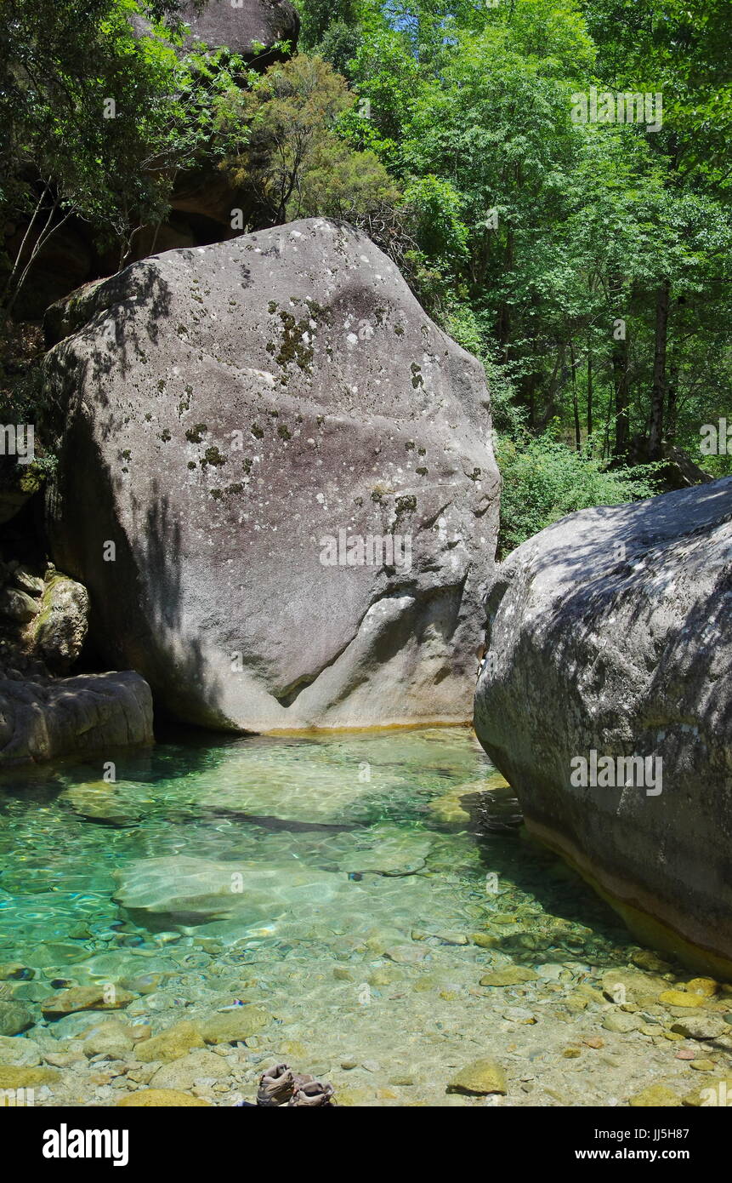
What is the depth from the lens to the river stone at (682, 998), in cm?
396.1
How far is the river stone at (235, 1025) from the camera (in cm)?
378.7
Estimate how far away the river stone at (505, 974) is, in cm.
424.2
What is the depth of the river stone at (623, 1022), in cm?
378.1
